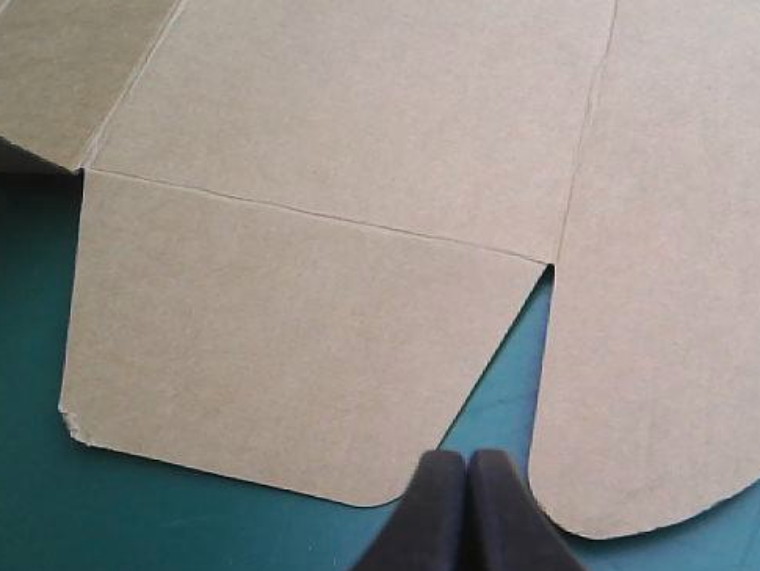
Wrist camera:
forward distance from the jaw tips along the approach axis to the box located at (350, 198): 15.4 centimeters
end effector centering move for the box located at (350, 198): 3.8 centimeters to the left / 1.4 centimeters up
